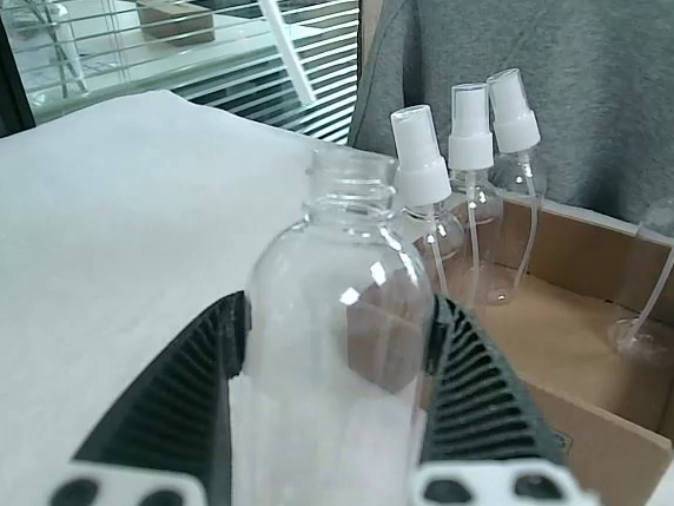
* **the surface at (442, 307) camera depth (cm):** 13.2
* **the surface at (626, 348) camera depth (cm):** 33.9
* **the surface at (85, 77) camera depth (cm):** 74.2
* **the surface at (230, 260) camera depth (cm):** 43.5
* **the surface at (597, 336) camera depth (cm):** 35.3
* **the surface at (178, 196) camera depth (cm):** 54.0
